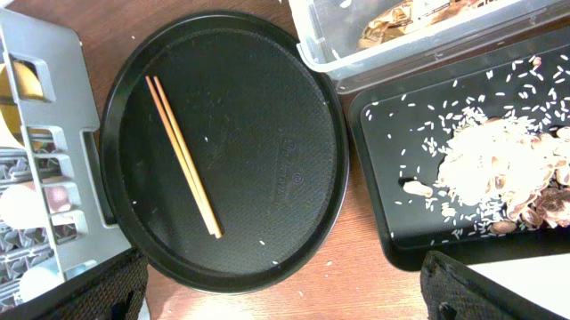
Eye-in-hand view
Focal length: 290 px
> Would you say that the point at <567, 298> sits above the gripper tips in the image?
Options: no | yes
no
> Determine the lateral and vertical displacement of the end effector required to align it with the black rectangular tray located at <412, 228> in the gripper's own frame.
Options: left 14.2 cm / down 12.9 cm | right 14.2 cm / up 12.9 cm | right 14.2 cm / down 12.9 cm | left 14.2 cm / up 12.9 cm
right 14.2 cm / down 12.9 cm
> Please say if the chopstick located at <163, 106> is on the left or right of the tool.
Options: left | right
left
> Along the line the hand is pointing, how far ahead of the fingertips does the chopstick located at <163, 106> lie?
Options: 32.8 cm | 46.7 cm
32.8 cm
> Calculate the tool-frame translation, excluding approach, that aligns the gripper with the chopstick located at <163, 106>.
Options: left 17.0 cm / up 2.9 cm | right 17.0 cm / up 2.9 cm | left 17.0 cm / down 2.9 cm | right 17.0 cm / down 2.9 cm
left 17.0 cm / down 2.9 cm
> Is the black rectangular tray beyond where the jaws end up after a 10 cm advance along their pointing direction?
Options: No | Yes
Yes
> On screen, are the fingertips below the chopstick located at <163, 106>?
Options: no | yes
yes
